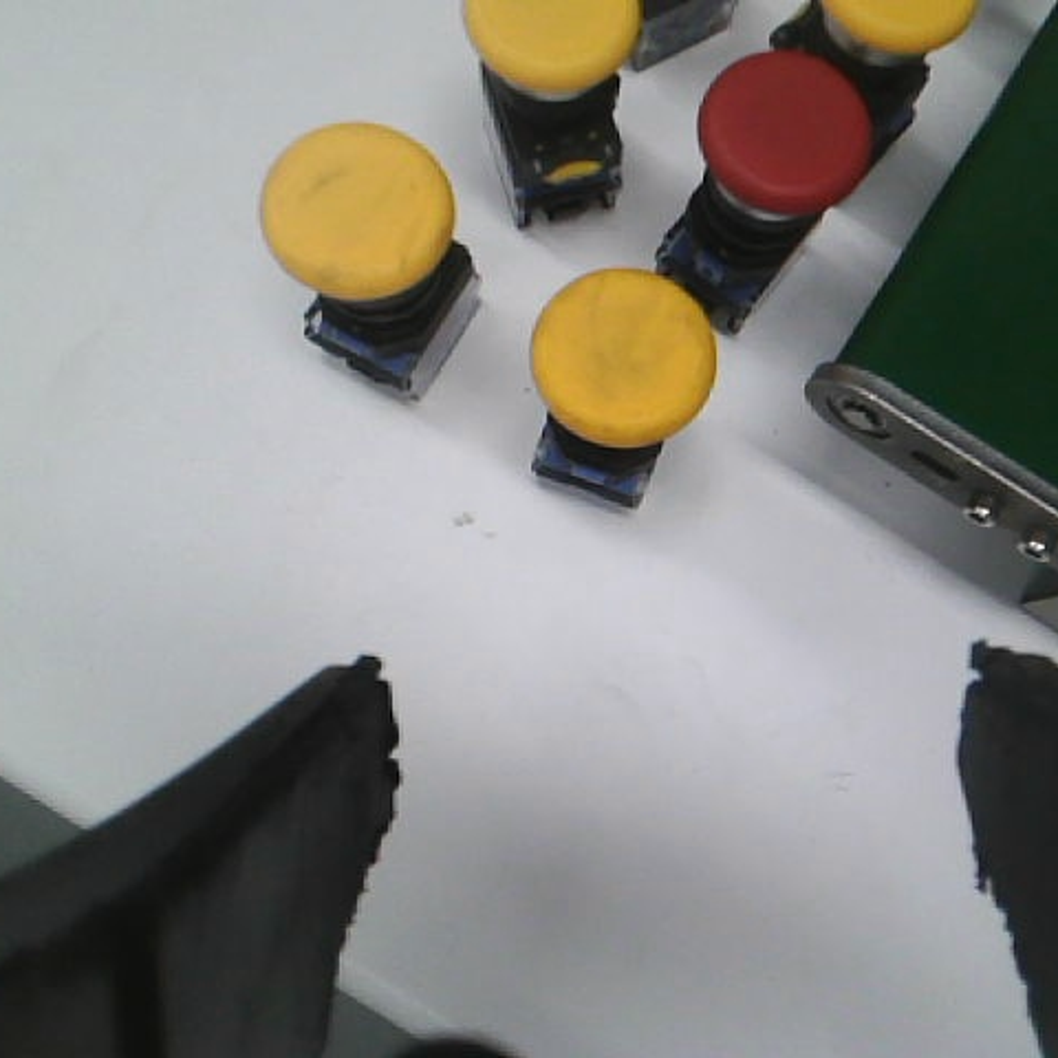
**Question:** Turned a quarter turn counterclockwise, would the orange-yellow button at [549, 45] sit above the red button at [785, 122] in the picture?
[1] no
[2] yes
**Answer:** 1

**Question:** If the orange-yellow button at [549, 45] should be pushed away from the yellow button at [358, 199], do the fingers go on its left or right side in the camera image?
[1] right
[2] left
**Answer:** 2

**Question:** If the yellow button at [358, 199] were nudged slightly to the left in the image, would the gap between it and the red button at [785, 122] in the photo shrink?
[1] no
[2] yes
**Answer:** 1

